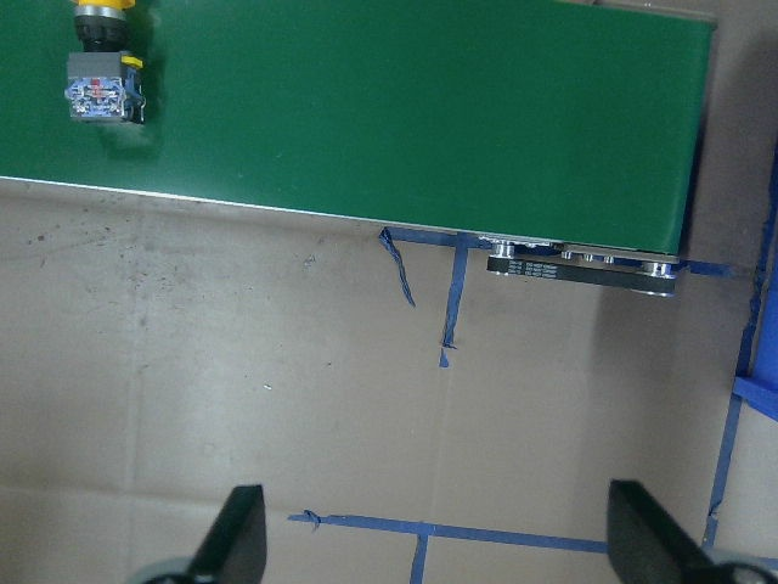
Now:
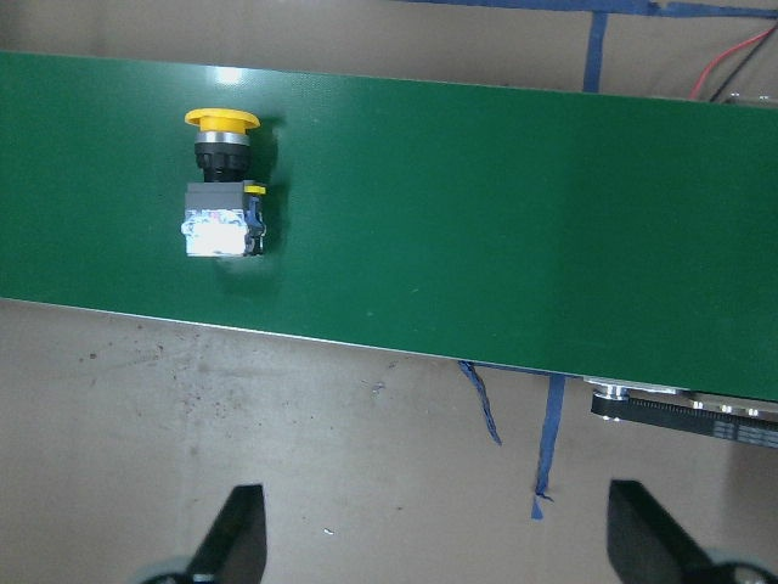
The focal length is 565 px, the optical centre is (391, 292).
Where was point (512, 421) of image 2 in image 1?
[424, 286]
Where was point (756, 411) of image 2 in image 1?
[612, 258]
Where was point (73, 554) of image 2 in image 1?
[31, 421]
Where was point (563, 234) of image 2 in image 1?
[462, 113]
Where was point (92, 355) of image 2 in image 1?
[41, 238]
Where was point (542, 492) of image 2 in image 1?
[448, 343]
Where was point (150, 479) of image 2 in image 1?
[102, 350]
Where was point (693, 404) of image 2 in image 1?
[563, 255]
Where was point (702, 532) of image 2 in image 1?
[574, 371]
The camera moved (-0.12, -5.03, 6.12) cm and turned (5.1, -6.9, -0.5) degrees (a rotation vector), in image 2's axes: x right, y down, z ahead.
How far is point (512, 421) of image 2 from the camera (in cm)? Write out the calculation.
In image 1: (424, 286)
Lens distortion: small
Corrected for the turn = (424, 286) rotated by (-5.1, 6.9, 0.5) degrees = (493, 337)
Parallax in y = 337 − 421 = -84 px
Pixels from centre = 337 − 292 = 45 px
Depth = (focal length × move down − pixels from centre × move ahead) ÷ parallax = (565 × (-5.03) − 45 × 6.12) ÷ (-84) = (-2841.95 − 275.4) ÷ (-84) = -3117.35 ÷ (-84) = 37.1 cm
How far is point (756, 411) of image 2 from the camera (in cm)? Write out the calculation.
In image 1: (612, 258)
Lens distortion: small
Corrected for the turn = (612, 258) rotated by (-5.1, 6.9, 0.5) degrees = (695, 310)
Parallax in y = 310 − 411 = -101 px
Pixels from centre = 310 − 292 = 18 px
Depth = (focal length × move down − pixels from centre × move ahead) ÷ parallax = (565 × (-5.03) − 18 × 6.12) ÷ (-101) = (-2841.95 − 110.16) ÷ (-101) = -2952.11 ÷ (-101) = 29.2 cm
